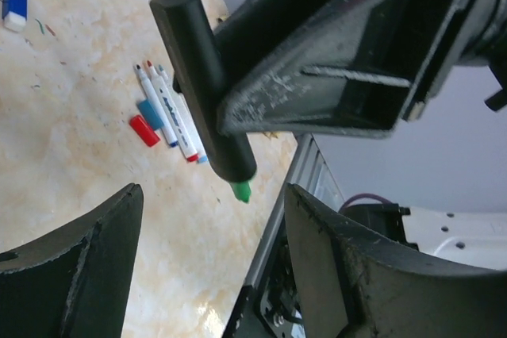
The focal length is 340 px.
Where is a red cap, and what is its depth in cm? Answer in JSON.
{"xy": [140, 126], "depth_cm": 31.0}
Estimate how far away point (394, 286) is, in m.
0.057
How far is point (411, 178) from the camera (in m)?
0.655
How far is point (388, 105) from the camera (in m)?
0.138
